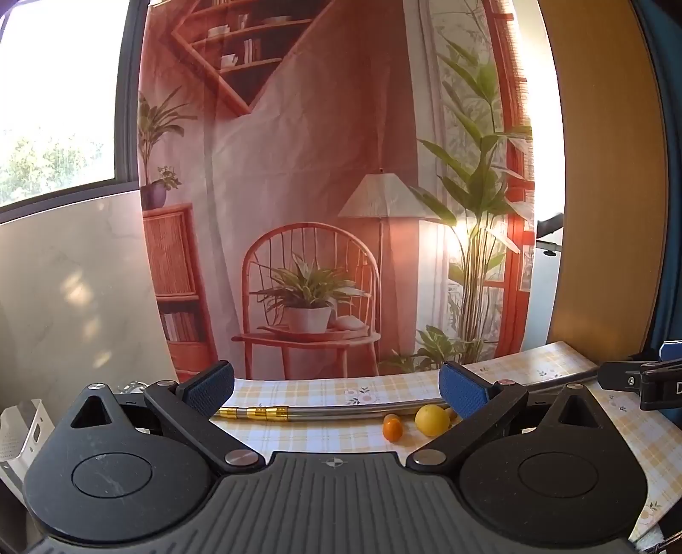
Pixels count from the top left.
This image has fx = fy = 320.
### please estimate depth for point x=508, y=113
about 73.9 centimeters

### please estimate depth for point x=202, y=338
about 100.2 centimeters

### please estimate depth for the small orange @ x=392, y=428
about 49.1 centimeters

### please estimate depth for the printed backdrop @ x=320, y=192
about 84.9 centimeters

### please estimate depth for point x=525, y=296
about 89.9 centimeters

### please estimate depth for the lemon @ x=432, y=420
about 48.1 centimeters

